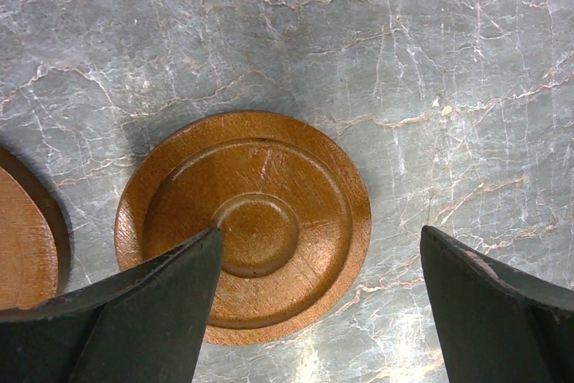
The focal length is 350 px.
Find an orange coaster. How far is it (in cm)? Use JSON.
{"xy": [249, 175], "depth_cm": 14.5}
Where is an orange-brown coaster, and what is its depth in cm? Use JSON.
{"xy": [23, 227], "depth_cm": 12.4}
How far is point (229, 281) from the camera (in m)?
0.157
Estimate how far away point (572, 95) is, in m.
0.191
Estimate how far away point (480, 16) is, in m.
0.162
